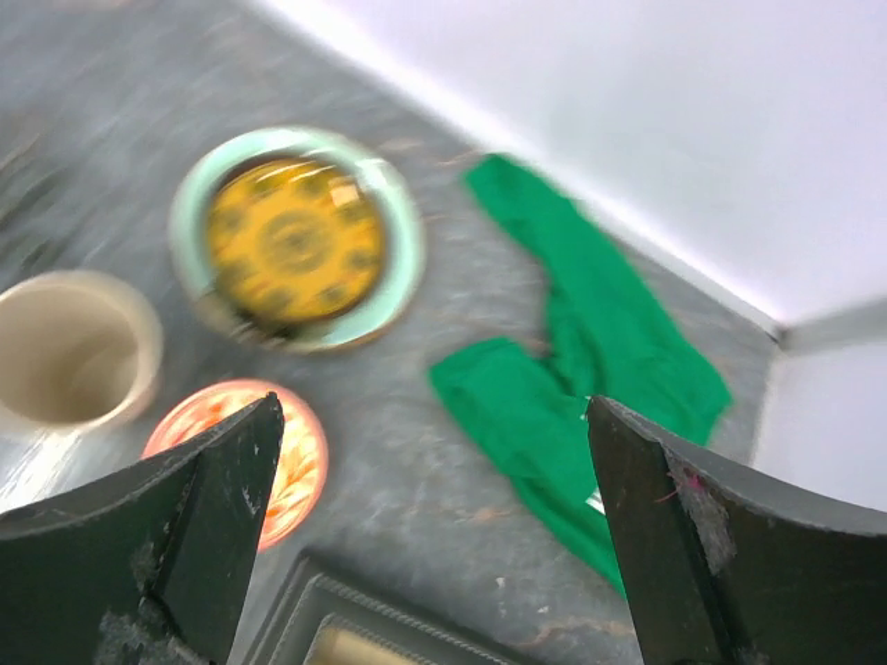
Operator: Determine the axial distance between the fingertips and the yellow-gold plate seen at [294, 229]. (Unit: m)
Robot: Around 0.283 metres.
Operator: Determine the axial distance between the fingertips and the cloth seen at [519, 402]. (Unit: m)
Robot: Around 0.175 metres.
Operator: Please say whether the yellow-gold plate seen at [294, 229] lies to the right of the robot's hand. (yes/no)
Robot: No.
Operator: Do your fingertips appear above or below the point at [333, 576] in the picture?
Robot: Above.
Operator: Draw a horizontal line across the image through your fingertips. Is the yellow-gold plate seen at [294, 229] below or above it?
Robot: Above.
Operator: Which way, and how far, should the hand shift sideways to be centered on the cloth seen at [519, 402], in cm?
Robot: Right 7.0 centimetres.
